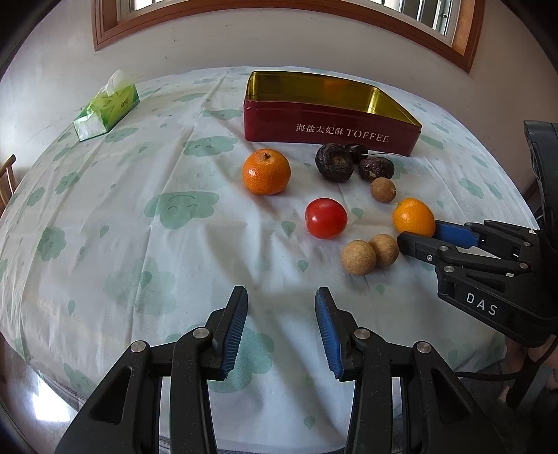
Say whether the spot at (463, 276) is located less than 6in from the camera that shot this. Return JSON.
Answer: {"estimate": true}
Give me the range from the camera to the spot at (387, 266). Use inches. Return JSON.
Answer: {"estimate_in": 6.0}
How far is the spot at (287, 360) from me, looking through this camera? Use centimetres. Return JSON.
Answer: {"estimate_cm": 11.1}
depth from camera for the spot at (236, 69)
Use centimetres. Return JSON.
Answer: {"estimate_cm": 45.4}
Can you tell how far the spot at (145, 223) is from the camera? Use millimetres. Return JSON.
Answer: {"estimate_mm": 158}
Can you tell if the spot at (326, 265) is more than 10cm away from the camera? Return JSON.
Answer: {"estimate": true}
